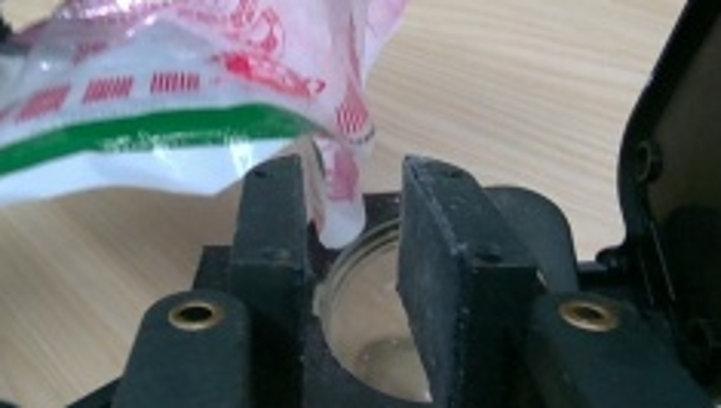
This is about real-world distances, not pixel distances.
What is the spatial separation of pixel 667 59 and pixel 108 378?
23.1 cm

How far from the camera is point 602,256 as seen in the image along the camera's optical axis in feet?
0.57

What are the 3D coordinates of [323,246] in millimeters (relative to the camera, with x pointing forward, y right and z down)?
(188, -11, 12)

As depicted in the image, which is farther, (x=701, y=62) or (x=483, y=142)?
(x=483, y=142)

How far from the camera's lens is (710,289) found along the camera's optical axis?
0.14 meters

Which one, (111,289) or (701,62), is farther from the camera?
(111,289)

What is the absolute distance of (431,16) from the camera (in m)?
0.40

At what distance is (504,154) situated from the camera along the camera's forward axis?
1.029 ft

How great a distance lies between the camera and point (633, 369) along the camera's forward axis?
0.07m

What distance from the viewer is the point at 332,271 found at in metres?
0.19

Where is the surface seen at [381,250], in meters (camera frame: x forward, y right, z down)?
(0.201, 0.006, 0.013)

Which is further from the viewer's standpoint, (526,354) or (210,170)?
(210,170)

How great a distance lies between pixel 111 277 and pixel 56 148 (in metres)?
0.20

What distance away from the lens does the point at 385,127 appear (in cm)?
33.9

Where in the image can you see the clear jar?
(375, 345)

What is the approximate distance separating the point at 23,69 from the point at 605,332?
155 mm

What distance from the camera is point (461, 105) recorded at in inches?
13.38

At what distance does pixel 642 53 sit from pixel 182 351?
33.4 cm
